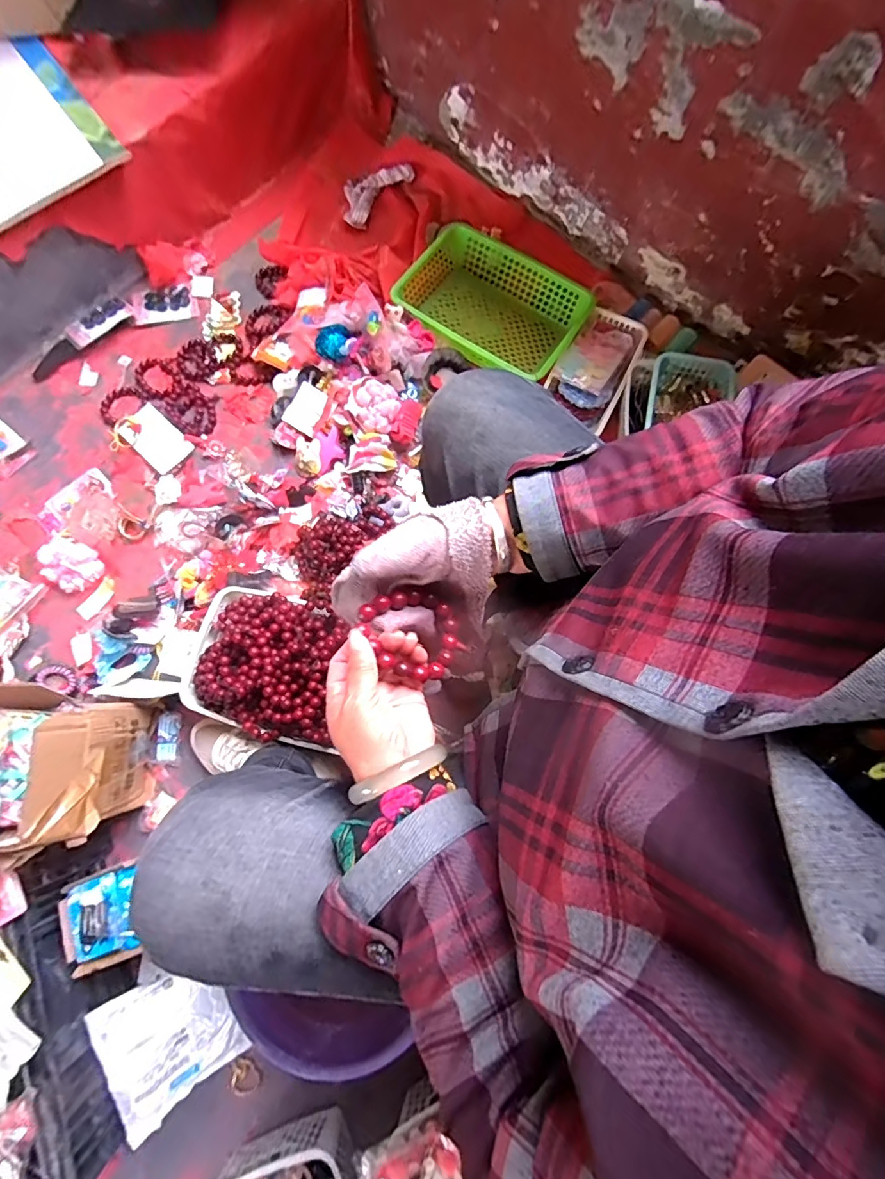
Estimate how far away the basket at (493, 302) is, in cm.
93.1
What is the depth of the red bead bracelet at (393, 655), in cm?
40.5
